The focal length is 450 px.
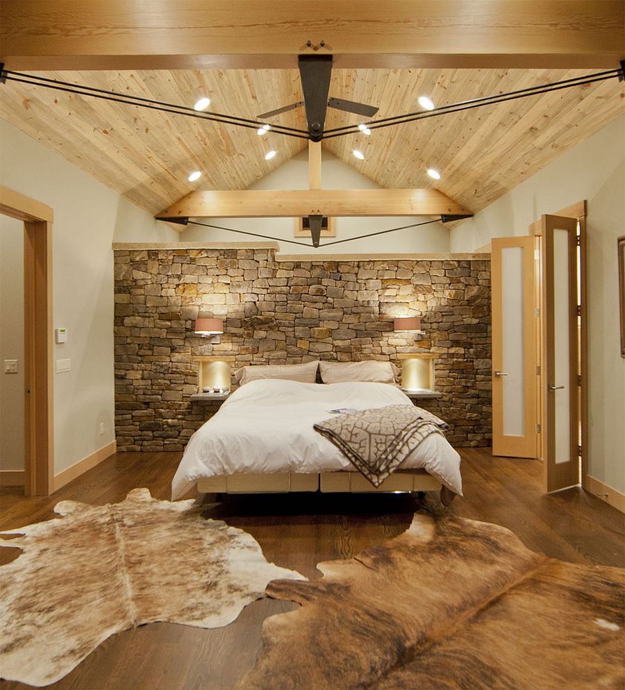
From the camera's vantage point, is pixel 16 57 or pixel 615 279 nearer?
pixel 16 57

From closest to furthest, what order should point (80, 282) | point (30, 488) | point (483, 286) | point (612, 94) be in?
point (612, 94) < point (30, 488) < point (80, 282) < point (483, 286)

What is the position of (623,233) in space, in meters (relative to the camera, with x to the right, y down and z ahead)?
(2.32, -0.83, 3.37)

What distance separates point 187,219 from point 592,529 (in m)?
5.51

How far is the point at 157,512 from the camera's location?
3.38m

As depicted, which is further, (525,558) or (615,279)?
(615,279)

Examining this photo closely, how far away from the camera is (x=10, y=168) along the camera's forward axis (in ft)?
11.2

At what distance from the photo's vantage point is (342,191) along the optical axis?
557 centimetres

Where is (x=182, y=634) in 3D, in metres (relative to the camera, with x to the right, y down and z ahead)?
(-0.58, 1.29, 2.02)

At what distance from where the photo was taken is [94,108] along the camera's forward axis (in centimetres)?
365

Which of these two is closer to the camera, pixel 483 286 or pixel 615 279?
pixel 615 279

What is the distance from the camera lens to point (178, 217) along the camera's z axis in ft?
19.5

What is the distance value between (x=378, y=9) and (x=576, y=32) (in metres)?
1.00

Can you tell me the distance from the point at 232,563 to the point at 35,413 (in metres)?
2.32

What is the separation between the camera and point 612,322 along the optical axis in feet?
11.6

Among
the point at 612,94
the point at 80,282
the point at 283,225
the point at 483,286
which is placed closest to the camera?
the point at 612,94

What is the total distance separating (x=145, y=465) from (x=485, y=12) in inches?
181

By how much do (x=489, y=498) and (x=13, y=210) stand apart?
14.3 ft

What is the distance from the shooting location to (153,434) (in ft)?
17.4

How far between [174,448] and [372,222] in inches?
188

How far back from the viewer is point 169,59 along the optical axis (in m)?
2.28

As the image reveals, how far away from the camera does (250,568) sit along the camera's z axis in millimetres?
2564

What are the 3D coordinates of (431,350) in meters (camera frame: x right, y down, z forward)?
(1.43, 0.07, 5.46)
